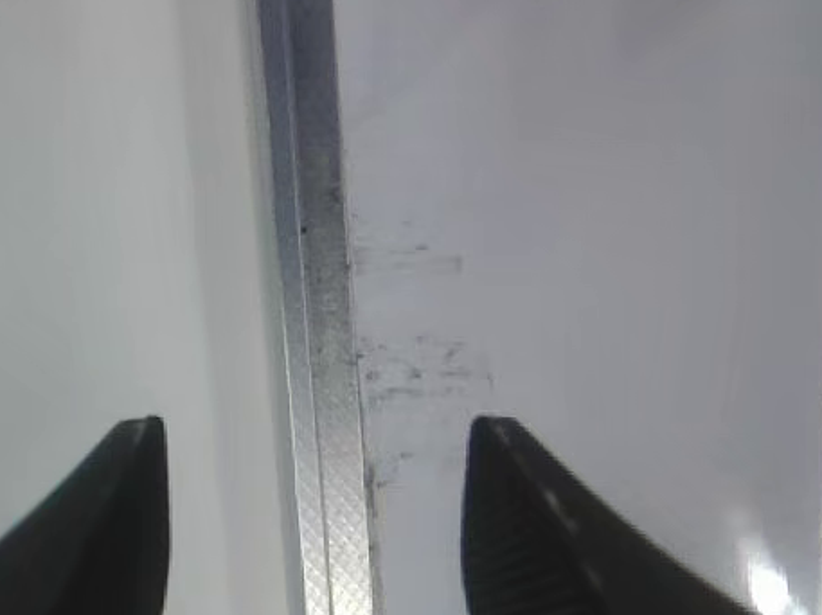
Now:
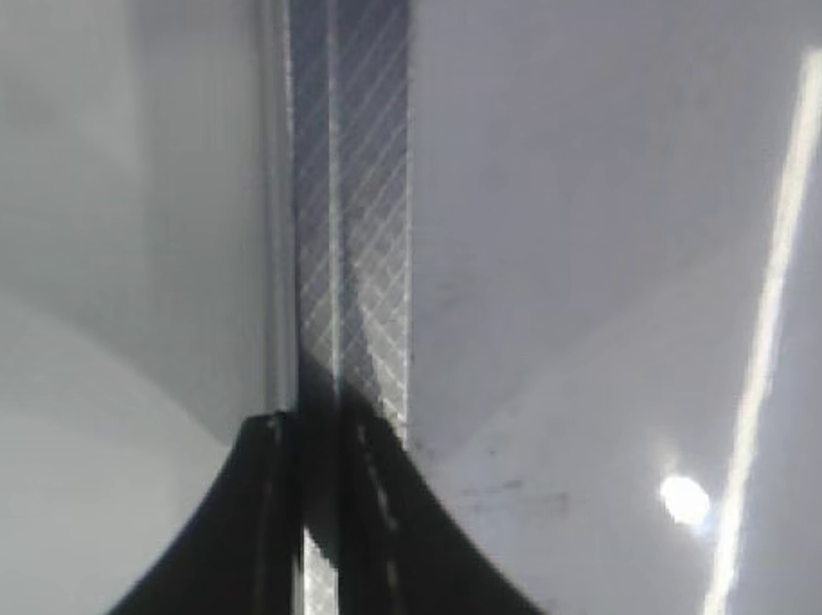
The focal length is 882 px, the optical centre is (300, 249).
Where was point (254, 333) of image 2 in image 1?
[244, 151]
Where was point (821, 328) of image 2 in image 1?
[651, 158]
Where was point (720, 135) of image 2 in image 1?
[555, 13]
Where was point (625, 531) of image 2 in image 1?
[519, 312]
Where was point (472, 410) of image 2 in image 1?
[397, 210]
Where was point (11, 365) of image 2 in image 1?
[85, 164]
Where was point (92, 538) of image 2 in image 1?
[138, 295]
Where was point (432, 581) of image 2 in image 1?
on the gripper
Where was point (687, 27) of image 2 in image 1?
out of view
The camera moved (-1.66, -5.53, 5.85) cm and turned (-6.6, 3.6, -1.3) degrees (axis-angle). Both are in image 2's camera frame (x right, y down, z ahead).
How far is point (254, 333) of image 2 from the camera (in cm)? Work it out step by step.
Match in image 1: (244, 151)
Lens distortion: small
With the camera's turn undone = (244, 151) rotated by (6.6, -3.6, 1.3) degrees = (190, 43)
Disparity in y = 43 - 333 = -290 px
Pixels from centre = 43 - 249 = -206 px
Depth = (focal length * move down - pixels from centre * move ahead) / disparity = (882 * (-5.53) - (-206) * 5.85) / (-290) = (-4877.46 - (-1205.1)) / (-290) = -3672.36 / (-290) = 12.7 cm
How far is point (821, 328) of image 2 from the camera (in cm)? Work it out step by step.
Match in image 1: (651, 158)
Lens distortion: small
With the camera's turn undone = (651, 158) rotated by (6.6, -3.6, 1.3) degrees = (597, 64)
Disparity in y = 64 - 328 = -264 px
Pixels from centre = 64 - 249 = -185 px
Depth = (focal length * move down - pixels from centre * move ahead) / disparity = (882 * (-5.53) - (-185) * 5.85) / (-264) = (-4877.46 - (-1082.25)) / (-264) = -3795.21 / (-264) = 14.4 cm
